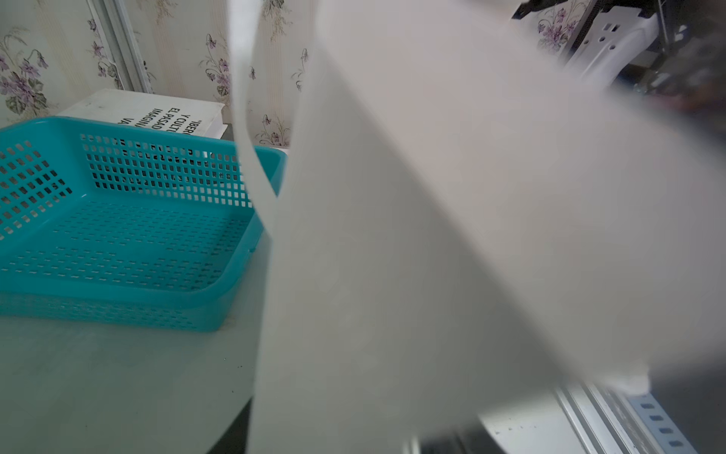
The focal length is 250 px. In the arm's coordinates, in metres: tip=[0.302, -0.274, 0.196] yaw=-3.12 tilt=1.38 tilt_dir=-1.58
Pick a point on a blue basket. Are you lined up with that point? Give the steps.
Blue basket: pixel (132, 226)
Going straight down, the gripper lands: below the picture
Gap right in the picture ≈ -0.302 m
Gap up in the picture ≈ 0.248 m
Picture right, in the arm's axes = (cos(yaw), sin(yaw)) = (cos(-3.12), sin(-3.12)) = (-1.000, -0.022)
Picture up, in the arm's axes = (-sin(yaw), cos(yaw)) = (0.022, -1.000)
Move = gap right × picture right + gap up × picture up = -0.302 × (-1.000, -0.022) + 0.248 × (0.022, -1.000) = (0.307, -0.241) m
Goal = tip + move = (0.302, -0.274) + (0.307, -0.241) = (0.609, -0.515) m
Distance to move = √(0.307² + (-0.241)²) = 0.390 m
Lined up (within 0.02 m)? 0.390 ≥ 0.02, so no
